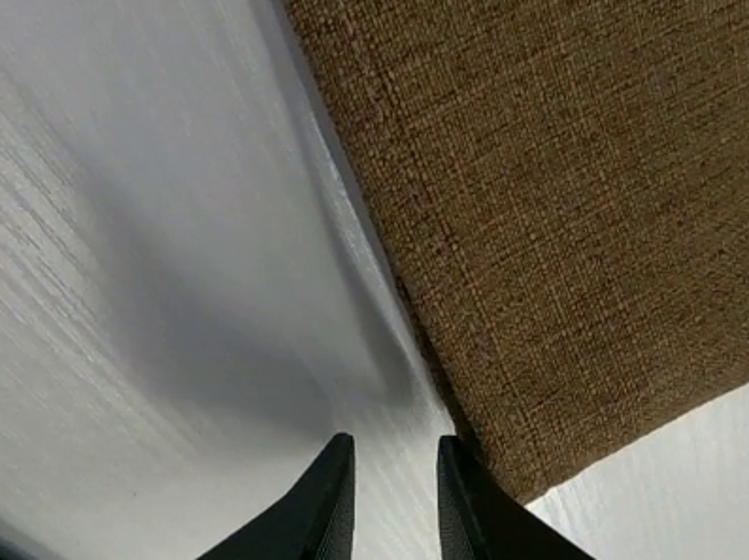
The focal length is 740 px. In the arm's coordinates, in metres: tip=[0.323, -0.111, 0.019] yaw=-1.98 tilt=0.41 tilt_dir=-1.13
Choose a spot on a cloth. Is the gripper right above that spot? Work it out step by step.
Cloth: pixel (661, 144)
Spot straight below the gripper: (382, 431)
Gap right in the image ≈ 0.047 m
Gap up in the image ≈ 0.061 m
Image right, in the arm's axes = (cos(yaw), sin(yaw)) = (cos(-1.98), sin(-1.98)) = (-0.398, -0.917)
Image up, in the arm's axes = (-sin(yaw), cos(yaw)) = (0.917, -0.398)
Move = gap right * image right + gap up * image up = 0.047 * (-0.398, -0.917) + 0.061 * (0.917, -0.398) = (0.037, -0.067) m
Goal = tip + move = (0.323, -0.111) + (0.037, -0.067) = (0.360, -0.178) m
Distance to move = sqrt(0.037^2 + (-0.067)^2) = 0.077 m
Lined up (within 0.02 m)? 0.077 >= 0.02, so no
